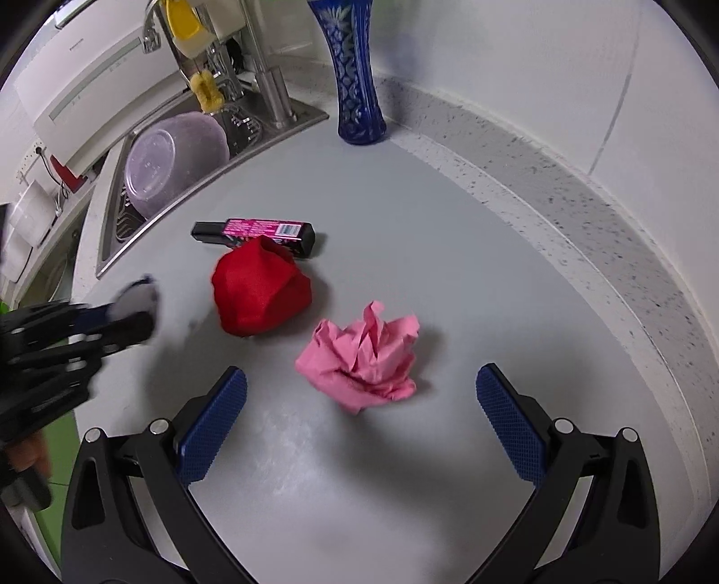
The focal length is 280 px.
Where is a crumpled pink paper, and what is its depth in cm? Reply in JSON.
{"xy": [364, 360], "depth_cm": 12.5}
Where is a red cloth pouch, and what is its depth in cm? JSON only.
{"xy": [261, 288], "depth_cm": 15.4}
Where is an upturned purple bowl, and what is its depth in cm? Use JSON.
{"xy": [175, 162], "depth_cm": 29.0}
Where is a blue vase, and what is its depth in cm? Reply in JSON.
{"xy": [355, 72], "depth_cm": 20.6}
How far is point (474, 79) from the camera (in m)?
0.178
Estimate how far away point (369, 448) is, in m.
0.148
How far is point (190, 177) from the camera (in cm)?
31.0
